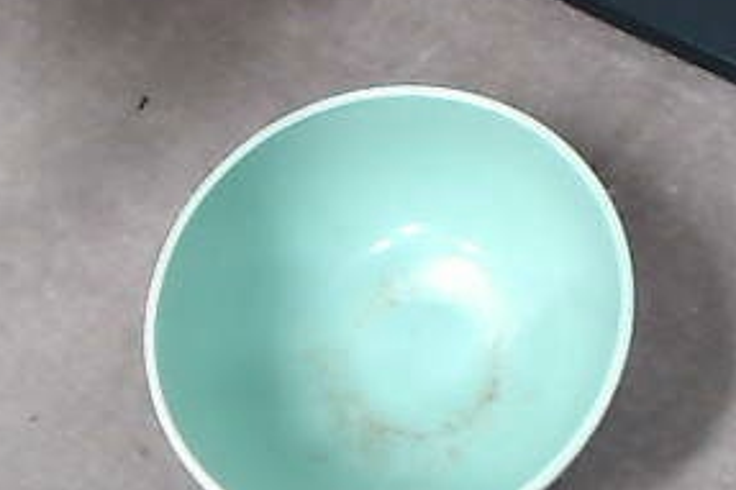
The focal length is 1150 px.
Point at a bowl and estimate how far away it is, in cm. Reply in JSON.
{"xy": [391, 314], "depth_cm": 33.0}
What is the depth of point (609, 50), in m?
0.339
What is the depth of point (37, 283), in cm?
37.7
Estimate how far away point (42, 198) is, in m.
0.388
